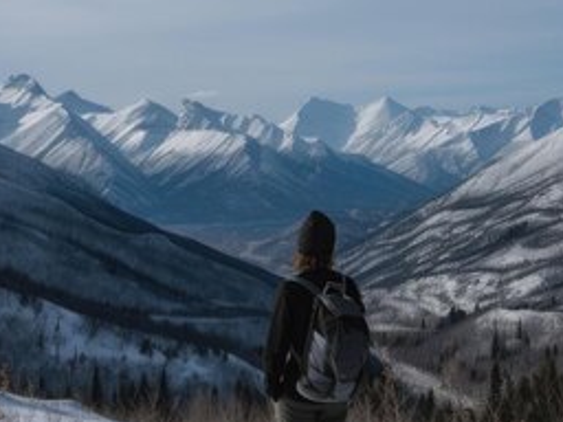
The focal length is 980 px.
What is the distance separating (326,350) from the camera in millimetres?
6407

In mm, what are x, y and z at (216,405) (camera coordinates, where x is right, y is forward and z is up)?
(-1054, 16131, -3211)

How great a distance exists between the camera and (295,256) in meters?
6.78

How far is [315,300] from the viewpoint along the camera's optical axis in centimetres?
661

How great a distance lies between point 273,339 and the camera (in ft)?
21.7

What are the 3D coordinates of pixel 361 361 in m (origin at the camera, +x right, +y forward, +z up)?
(0.53, 6.42, -1.00)

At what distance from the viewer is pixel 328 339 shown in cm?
641

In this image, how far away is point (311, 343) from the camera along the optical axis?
6.48 m

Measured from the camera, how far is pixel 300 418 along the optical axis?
6594 millimetres

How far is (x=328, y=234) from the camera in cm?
682

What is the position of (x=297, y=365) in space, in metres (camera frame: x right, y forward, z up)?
(0.12, 6.61, -1.05)

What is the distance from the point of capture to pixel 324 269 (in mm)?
6755
